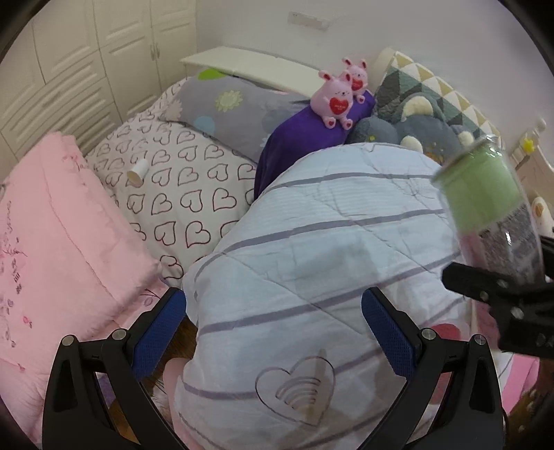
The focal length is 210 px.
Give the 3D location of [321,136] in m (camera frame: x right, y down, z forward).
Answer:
(0.123, -0.228, 0.490)

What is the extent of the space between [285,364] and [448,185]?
164 mm

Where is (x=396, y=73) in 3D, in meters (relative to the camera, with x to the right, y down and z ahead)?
(0.516, -0.636, 0.593)

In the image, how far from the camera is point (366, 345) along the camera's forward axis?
151mm

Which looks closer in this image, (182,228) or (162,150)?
(182,228)

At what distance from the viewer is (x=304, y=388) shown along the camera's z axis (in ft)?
0.43

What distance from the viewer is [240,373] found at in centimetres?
13.2

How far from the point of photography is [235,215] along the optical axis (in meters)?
0.67

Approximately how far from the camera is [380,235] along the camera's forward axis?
204 millimetres

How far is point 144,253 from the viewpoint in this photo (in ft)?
1.34

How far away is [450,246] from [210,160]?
0.78m

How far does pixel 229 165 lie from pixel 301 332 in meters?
0.70

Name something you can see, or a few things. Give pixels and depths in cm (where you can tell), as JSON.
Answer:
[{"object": "cup", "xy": [485, 194]}, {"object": "heart-print pillow", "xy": [177, 180], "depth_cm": 70.7}, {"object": "light blue striped quilt", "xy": [329, 249], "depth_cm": 18.8}, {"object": "pink folded blanket", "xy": [59, 242]}]

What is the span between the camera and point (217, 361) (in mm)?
136

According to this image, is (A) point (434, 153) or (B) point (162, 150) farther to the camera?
(B) point (162, 150)

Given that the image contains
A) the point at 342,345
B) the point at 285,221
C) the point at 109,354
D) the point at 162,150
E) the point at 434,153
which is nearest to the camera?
the point at 109,354

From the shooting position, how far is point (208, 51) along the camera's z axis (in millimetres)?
1008

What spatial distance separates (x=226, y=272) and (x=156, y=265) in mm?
325
